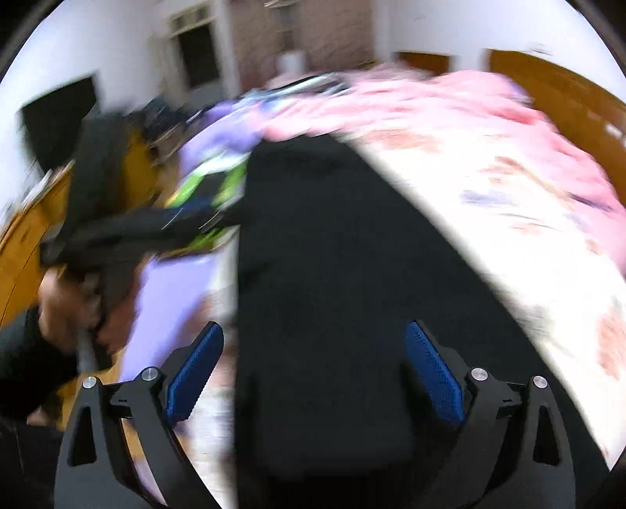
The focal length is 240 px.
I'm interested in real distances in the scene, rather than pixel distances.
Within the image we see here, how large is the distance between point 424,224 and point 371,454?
202mm

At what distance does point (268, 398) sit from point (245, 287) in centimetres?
9.4

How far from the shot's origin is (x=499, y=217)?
233mm

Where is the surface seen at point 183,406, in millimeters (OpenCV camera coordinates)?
(-44, 50, 62)

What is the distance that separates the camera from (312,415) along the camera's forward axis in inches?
4.85

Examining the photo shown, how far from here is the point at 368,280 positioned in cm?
18.4

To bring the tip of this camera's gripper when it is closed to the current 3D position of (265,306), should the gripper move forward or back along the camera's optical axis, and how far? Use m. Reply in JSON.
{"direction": "forward", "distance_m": 0.051}

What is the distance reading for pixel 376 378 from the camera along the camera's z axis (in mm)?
133

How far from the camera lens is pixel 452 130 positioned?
0.361 m

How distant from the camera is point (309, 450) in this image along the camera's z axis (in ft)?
0.355

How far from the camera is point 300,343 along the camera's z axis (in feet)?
0.514

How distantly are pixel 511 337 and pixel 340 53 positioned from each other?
393.6cm

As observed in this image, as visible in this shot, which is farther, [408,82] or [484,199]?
[408,82]

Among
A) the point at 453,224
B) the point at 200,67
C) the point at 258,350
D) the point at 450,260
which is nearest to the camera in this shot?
the point at 258,350

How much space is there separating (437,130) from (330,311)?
0.405 meters

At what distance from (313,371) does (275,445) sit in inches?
2.17

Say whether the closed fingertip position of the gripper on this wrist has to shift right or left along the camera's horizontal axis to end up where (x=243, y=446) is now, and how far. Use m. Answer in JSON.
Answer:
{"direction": "left", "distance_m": 0.047}

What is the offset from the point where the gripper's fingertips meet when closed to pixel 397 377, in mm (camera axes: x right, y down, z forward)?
(51, 36, 2)

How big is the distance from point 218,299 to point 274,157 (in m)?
0.247

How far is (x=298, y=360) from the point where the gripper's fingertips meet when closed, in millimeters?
37

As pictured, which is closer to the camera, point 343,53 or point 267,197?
point 267,197

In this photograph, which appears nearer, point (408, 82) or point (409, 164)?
point (409, 164)

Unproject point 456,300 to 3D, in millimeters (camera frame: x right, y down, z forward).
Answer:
(109, 31, 161)

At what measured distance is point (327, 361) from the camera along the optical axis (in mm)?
146

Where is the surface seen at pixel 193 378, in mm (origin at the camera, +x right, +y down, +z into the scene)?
(-46, 45, 75)

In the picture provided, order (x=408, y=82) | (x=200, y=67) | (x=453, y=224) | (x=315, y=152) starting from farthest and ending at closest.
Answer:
1. (x=200, y=67)
2. (x=408, y=82)
3. (x=315, y=152)
4. (x=453, y=224)

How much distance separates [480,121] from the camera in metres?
0.545
